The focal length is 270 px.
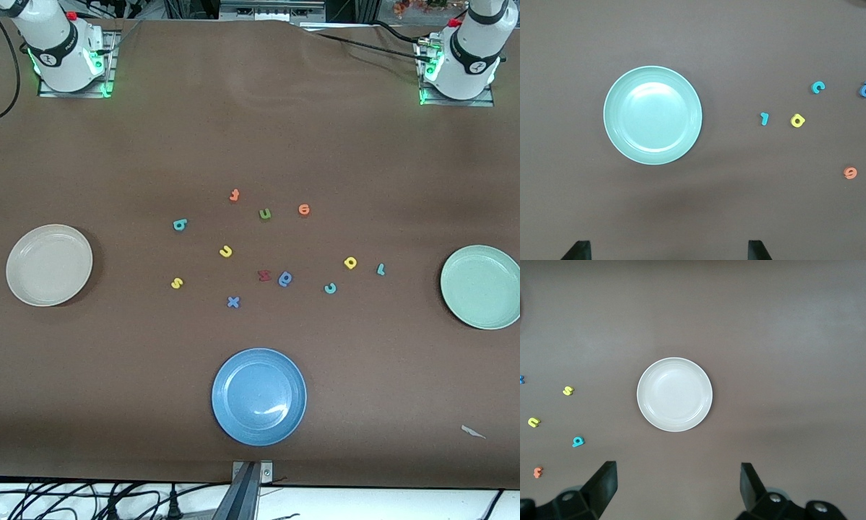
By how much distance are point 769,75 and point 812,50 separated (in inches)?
3.92

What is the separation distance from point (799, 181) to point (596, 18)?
54.6 centimetres

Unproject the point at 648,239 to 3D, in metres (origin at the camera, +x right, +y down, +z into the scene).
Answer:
(-0.101, 0.249, 0.587)

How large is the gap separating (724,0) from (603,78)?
11.30 inches

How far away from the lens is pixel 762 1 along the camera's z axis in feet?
1.776

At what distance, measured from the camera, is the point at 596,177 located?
56.7cm

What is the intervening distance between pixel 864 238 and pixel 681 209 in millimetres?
429

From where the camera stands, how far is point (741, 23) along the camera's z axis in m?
0.545

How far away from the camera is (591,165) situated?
1.851ft

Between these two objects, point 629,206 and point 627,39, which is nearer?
point 627,39

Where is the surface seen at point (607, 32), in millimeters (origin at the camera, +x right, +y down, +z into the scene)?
(-171, -195, 536)

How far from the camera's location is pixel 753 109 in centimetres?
56.4

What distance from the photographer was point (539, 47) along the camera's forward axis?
0.534 metres

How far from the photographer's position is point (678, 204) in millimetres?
580

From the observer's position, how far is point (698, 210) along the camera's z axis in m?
0.583

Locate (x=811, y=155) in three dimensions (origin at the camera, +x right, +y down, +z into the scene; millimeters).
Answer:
(258, 56, 579)

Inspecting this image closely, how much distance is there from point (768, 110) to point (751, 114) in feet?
0.117

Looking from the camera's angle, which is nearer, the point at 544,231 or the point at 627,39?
the point at 627,39

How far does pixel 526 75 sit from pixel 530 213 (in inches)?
11.85

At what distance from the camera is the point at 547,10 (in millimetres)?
528
